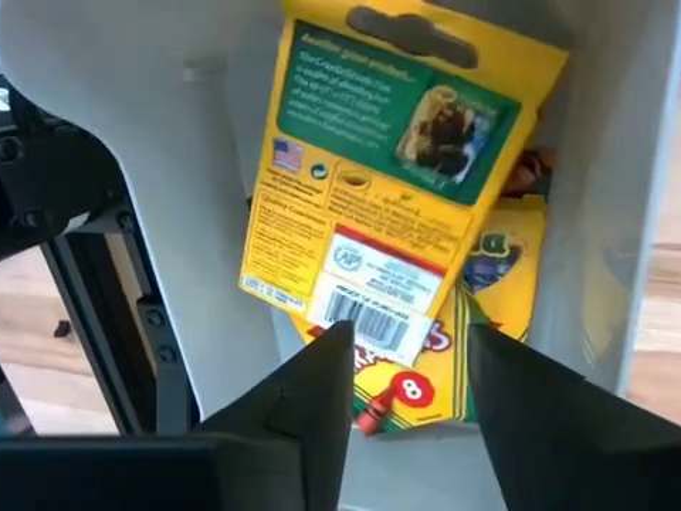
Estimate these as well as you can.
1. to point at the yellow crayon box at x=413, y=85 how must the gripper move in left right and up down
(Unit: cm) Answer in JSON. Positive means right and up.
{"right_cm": 0.3, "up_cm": 5.7}
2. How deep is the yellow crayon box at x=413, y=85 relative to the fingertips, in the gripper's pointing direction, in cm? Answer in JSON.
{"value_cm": 4.8}
